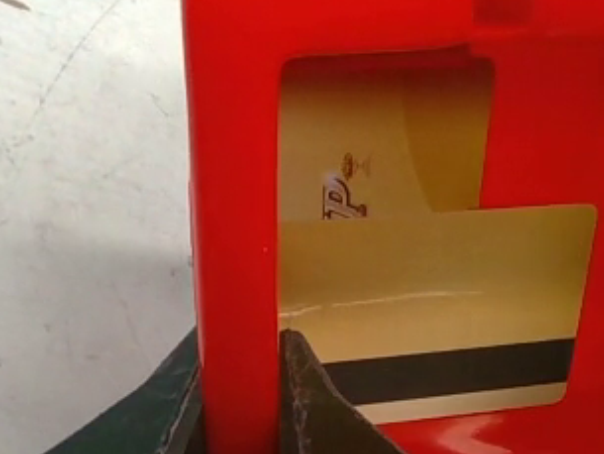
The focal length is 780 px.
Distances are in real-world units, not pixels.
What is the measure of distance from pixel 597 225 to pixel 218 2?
5.38 inches

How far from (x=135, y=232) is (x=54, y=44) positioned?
0.07 metres

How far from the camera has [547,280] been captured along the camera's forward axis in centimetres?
18.7

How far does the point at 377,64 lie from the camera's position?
15.8 cm

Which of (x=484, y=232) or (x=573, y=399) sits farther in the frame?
(x=573, y=399)

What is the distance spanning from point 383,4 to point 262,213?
2.7 cm

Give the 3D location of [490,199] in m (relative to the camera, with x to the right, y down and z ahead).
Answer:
(0.043, -0.006, 0.181)

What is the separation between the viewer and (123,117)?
0.29m

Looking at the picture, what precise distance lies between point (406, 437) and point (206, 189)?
11.7cm

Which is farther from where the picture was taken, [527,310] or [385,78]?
[527,310]

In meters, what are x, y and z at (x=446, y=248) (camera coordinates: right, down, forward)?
(0.032, 0.005, 0.174)

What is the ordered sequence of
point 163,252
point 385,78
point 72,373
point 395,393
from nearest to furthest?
point 385,78
point 395,393
point 72,373
point 163,252

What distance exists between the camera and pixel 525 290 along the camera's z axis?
0.18 meters

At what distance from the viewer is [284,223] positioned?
0.16 meters

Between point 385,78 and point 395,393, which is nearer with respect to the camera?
point 385,78

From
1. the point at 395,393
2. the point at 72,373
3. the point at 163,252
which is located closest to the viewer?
the point at 395,393

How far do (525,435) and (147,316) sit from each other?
5.38 inches

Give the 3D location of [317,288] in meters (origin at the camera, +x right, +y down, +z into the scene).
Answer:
(0.003, 0.013, 0.168)

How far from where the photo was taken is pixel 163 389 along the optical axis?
0.349ft

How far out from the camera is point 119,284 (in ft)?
0.89

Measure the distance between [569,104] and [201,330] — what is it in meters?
0.12

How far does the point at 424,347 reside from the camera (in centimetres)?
18.0

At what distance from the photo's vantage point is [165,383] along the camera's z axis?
11.0cm
